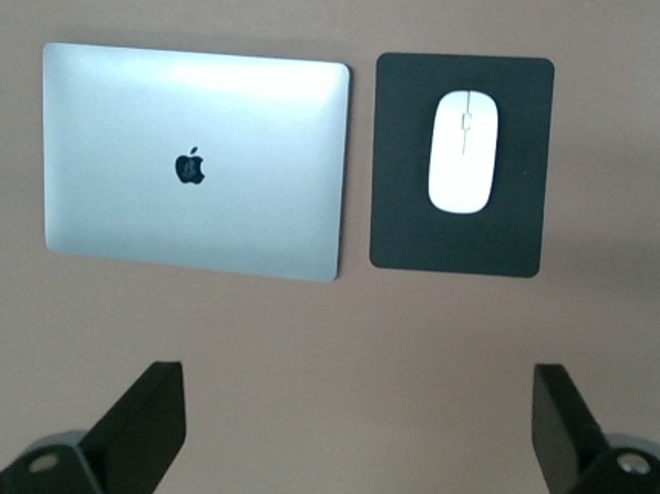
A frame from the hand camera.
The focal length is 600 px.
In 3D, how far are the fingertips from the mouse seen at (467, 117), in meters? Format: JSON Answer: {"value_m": 0.395}
